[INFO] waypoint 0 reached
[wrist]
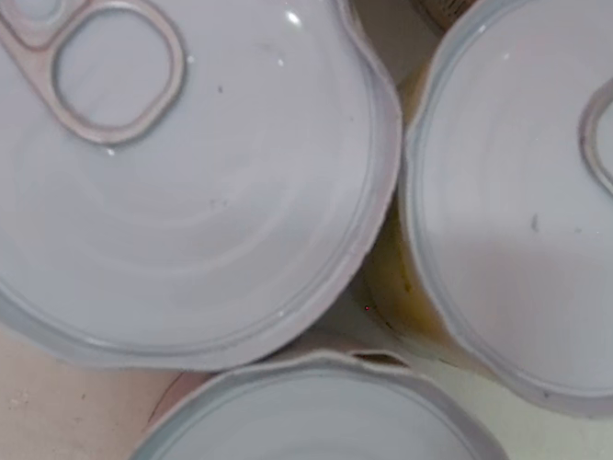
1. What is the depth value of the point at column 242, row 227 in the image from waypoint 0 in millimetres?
98 millimeters
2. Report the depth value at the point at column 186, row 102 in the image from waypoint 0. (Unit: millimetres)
99 millimeters
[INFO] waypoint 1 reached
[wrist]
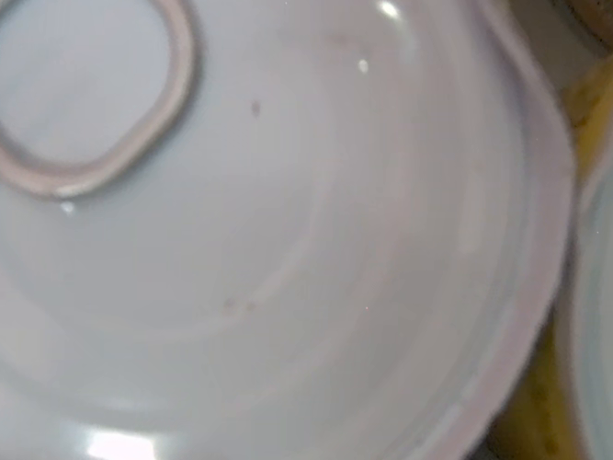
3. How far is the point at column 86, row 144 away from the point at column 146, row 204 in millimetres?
7 millimeters
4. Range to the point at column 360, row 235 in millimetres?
55 millimeters
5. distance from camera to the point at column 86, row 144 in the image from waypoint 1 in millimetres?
56 millimeters
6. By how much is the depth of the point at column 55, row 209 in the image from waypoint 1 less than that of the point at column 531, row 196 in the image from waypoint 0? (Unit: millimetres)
49 millimeters
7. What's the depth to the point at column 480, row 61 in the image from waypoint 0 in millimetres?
105 millimeters
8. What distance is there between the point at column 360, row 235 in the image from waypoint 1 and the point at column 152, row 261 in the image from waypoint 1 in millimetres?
19 millimeters
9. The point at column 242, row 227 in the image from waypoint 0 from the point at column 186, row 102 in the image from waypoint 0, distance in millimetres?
20 millimeters
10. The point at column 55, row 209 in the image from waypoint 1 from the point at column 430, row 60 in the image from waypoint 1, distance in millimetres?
35 millimeters
